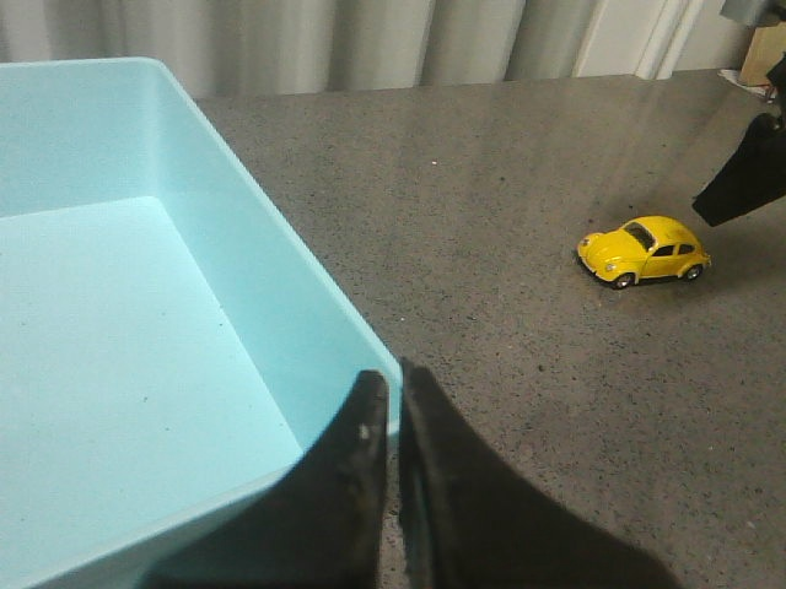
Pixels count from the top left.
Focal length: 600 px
**my fingertips and the car: how far apart?**
0.399 m

**my fingertips and the blue box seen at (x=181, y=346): how far apart?**
0.243 m

